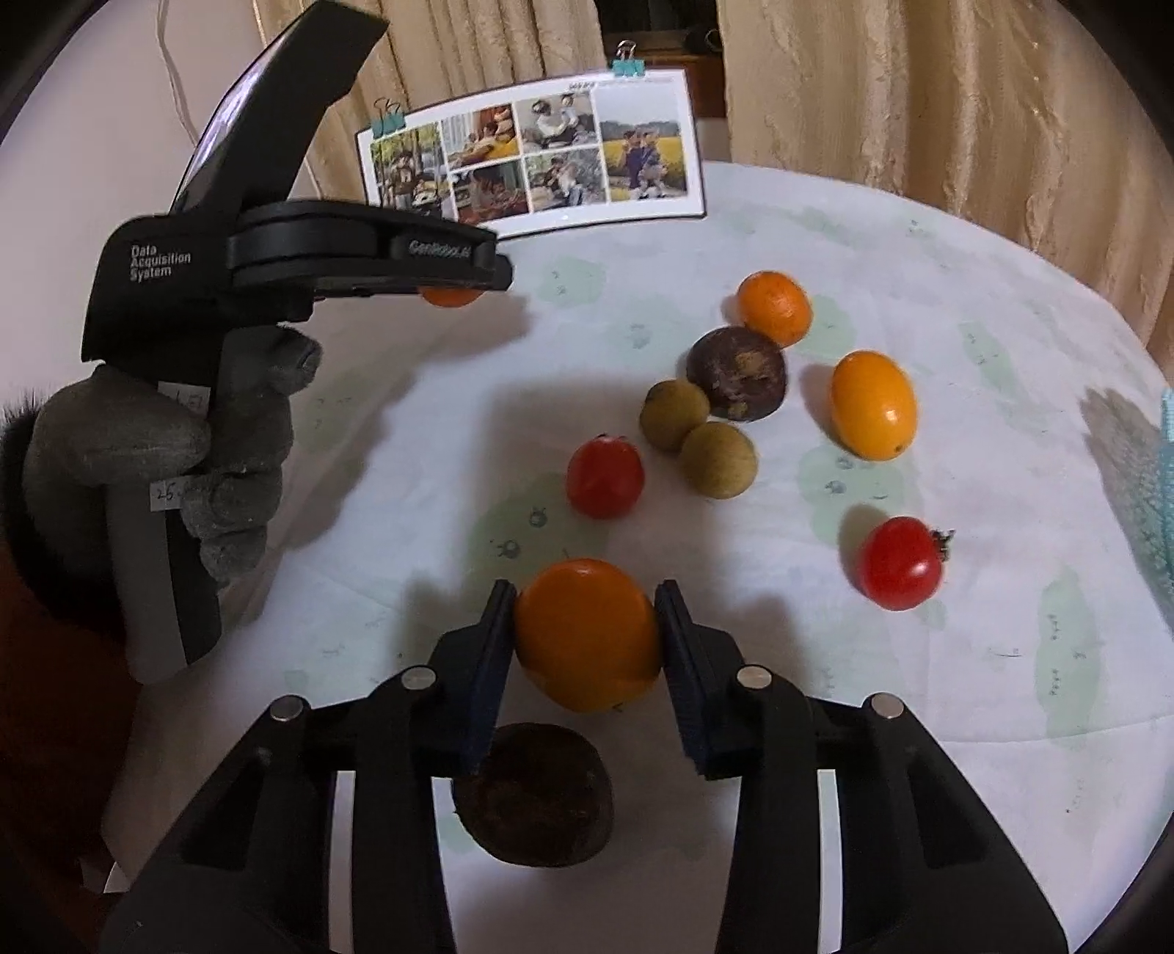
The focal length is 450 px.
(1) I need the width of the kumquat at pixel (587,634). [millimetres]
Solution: 35 mm
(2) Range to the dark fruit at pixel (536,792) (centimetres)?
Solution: 8.1 cm
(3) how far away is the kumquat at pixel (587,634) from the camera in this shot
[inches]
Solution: 3.9 in
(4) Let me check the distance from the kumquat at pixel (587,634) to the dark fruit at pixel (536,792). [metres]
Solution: 0.039 m
